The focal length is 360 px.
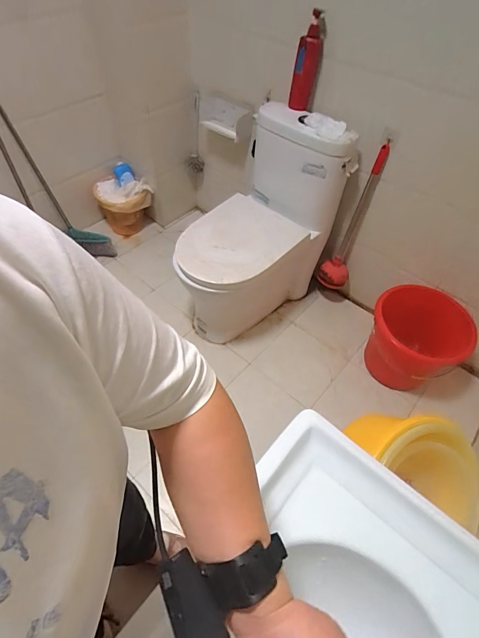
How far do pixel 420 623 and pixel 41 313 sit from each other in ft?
1.81

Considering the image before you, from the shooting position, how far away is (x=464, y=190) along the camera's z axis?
116.0cm

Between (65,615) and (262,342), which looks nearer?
(65,615)

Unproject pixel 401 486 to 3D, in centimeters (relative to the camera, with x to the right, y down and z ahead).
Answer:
(22.7, 23.5, 49.9)

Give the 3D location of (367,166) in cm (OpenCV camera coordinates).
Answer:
(43.6, -52.3, 122.0)

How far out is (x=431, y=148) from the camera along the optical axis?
108.6 cm

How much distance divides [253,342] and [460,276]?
0.84 metres

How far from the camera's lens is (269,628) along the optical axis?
275 mm

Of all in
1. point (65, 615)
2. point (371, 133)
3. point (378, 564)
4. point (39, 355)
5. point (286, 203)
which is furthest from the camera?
point (286, 203)

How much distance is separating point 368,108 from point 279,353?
0.94 meters

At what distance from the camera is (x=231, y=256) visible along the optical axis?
4.138 feet

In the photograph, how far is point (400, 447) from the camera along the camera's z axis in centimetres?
79.0

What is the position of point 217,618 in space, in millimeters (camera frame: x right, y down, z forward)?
(-16, 227, 270)

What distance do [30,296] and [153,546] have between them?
1.06 metres

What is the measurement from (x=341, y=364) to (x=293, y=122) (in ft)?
3.07

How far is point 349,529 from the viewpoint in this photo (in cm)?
48.7

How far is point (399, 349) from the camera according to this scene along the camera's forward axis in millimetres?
1274

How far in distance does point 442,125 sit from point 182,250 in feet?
2.93

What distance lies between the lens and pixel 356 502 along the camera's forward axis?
19.72 inches

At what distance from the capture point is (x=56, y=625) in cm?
20.7

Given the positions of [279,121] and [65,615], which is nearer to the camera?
[65,615]

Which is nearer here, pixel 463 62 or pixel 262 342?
pixel 463 62

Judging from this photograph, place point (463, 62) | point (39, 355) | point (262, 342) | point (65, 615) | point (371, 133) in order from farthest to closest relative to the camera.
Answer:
point (262, 342) > point (371, 133) > point (463, 62) > point (65, 615) > point (39, 355)
